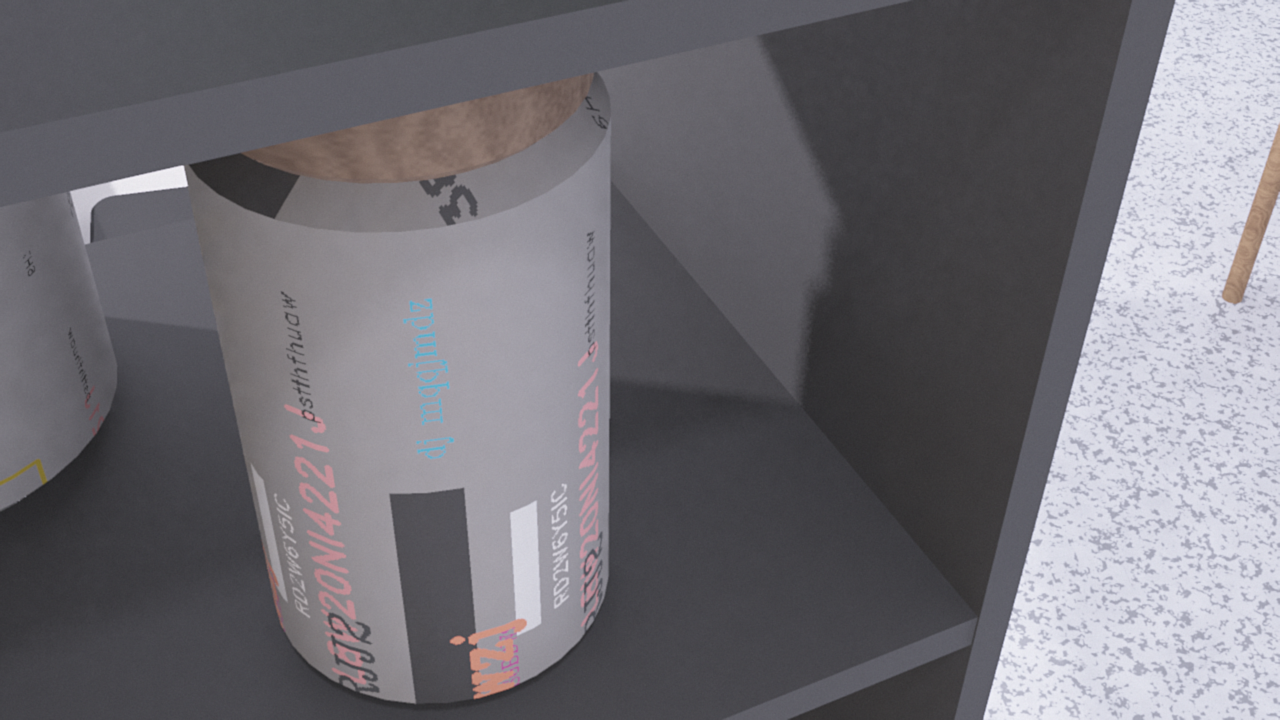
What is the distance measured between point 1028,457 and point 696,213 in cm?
12.6

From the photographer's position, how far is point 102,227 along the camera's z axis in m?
0.658

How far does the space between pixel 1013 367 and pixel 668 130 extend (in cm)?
13.6

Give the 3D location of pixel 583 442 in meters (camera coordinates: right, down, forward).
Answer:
(-0.010, 0.014, 0.259)

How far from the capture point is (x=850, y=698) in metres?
0.370

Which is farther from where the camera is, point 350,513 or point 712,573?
point 712,573

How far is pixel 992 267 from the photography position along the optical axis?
0.871ft

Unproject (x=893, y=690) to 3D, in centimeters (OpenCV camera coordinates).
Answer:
(5.8, 7.6, 34.7)

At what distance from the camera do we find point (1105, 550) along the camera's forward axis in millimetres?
1742

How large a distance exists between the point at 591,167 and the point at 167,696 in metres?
0.136

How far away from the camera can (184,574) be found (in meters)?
0.308

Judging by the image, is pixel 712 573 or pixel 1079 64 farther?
pixel 712 573

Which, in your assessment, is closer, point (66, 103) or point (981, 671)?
point (66, 103)

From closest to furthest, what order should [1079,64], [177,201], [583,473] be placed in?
[1079,64] < [583,473] < [177,201]

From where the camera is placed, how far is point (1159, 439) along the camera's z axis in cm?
188.6

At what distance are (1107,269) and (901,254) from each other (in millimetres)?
1964

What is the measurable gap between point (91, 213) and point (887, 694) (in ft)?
1.502

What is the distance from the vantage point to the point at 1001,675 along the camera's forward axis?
5.258ft

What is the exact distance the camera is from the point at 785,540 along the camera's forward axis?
31.8cm

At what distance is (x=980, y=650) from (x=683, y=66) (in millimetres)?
149

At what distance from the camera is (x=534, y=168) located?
218mm

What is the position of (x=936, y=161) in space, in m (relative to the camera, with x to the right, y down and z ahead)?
(0.053, -0.036, 0.272)

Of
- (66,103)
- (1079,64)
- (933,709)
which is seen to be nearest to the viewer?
(66,103)
